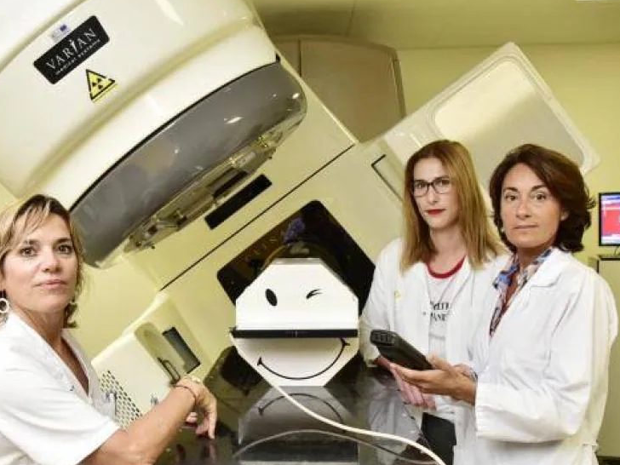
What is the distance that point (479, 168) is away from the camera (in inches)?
71.2

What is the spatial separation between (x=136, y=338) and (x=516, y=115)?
3.61 ft

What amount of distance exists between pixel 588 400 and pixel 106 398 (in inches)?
33.7

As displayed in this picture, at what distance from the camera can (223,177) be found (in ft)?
4.16

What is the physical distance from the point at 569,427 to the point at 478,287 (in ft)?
1.31

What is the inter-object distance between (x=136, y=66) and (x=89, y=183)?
0.20 metres

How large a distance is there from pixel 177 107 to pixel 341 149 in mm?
735

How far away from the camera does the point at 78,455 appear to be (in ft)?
3.02

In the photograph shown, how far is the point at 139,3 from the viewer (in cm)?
99

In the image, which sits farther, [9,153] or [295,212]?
[295,212]

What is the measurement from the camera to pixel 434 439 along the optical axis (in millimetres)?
1589

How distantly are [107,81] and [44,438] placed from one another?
1.73 feet

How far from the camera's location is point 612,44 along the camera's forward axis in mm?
3634

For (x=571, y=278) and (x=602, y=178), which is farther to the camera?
(x=602, y=178)

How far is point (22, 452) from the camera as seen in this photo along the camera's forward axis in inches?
38.2

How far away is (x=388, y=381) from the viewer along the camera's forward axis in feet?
5.28

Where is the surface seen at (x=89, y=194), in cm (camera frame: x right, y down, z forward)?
(-35, -6, 105)

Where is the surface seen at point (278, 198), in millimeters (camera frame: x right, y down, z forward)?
(-81, -86, 1714)

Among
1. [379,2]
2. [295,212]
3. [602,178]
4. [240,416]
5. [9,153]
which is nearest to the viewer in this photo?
[9,153]

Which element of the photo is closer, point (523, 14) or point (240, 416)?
point (240, 416)

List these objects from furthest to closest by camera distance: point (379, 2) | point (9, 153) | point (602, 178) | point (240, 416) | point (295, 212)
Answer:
point (602, 178) > point (379, 2) > point (295, 212) > point (240, 416) > point (9, 153)

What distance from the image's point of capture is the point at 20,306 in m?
1.01

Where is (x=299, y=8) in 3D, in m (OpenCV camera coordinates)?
(-0.05, -0.94, 2.81)
